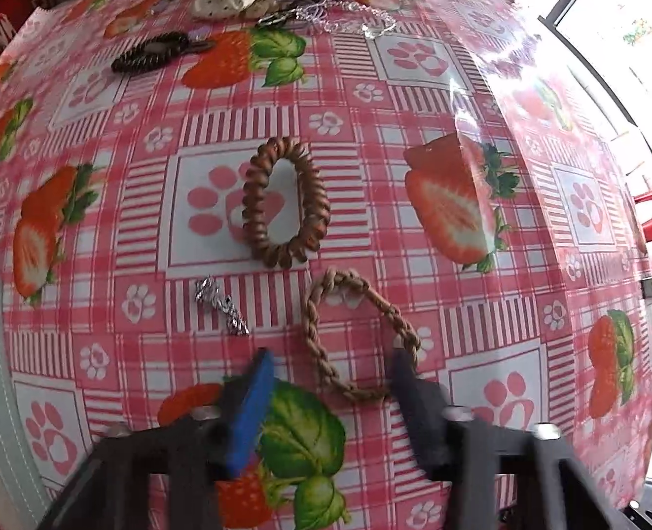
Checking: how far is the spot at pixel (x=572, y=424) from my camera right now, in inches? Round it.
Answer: 5 inches
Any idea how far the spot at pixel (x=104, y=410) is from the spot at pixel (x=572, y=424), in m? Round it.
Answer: 0.27 metres
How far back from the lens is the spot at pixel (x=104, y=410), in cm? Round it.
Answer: 11 centimetres
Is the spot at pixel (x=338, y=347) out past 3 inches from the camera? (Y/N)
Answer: Y
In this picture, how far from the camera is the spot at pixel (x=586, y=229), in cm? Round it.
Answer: 17 centimetres
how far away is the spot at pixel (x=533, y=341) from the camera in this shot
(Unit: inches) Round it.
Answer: 5 inches
